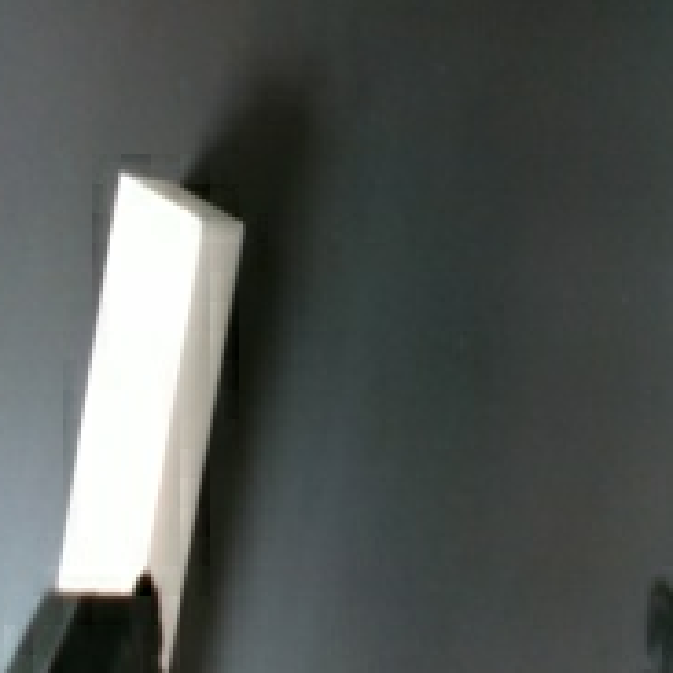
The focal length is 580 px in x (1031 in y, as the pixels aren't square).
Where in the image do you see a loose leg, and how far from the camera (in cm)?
(156, 380), 13.9 cm

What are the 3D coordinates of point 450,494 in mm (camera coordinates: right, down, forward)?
(31, 25, 159)

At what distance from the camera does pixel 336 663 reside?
167mm

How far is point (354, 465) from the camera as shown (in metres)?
0.163

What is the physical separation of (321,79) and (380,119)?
0.017 metres

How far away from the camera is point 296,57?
0.526 ft

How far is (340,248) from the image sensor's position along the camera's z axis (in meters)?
0.161

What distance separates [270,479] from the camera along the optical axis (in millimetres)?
168

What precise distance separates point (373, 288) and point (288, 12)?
0.049 metres

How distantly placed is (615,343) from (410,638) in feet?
0.235

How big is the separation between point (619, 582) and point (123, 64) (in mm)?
159

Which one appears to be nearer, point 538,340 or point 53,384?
point 538,340

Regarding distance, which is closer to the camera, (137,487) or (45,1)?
(137,487)

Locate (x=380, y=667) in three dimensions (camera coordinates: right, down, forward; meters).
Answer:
(0.013, 0.053, 0.165)

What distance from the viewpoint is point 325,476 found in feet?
0.541

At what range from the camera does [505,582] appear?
0.158 m

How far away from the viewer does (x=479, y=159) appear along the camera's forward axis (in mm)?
154
